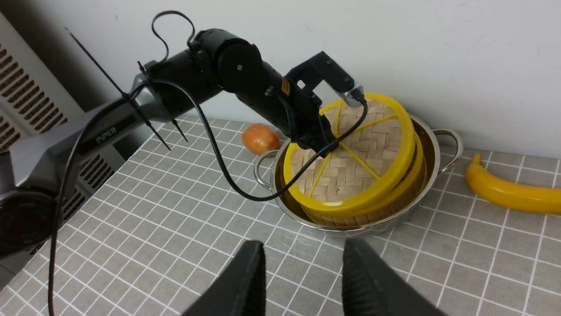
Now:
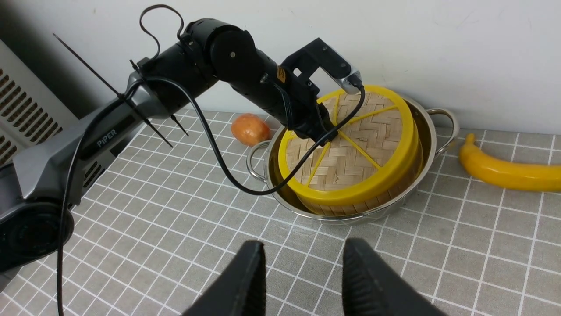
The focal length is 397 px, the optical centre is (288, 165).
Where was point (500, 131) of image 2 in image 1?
[506, 153]
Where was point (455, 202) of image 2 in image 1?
[459, 220]
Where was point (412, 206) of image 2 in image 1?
[416, 221]
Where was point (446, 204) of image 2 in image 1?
[450, 221]
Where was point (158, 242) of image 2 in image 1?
[164, 244]
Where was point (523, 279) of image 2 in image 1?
[524, 298]
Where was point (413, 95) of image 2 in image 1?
[419, 114]
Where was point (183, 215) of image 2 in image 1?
[190, 219]
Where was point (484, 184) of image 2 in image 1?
[489, 204]
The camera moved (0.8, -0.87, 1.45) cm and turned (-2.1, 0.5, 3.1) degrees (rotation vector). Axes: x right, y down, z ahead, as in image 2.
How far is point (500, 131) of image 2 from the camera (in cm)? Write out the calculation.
Match in image 1: (506, 153)
Lens distortion: small
Corrected for the turn = (506, 153) rotated by (2.1, -0.5, -3.1) degrees = (501, 127)
Parallax in y = 127 - 131 = -4 px, too small to triangulate
Depth by eye ≈ 64.9 cm
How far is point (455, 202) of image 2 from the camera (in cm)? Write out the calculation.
Match in image 1: (459, 220)
Lens distortion: small
Corrected for the turn = (459, 220) rotated by (2.1, -0.5, -3.1) degrees = (457, 196)
Parallax in y = 196 - 202 = -6 px, too small to triangulate
Depth by eye ≈ 59.3 cm
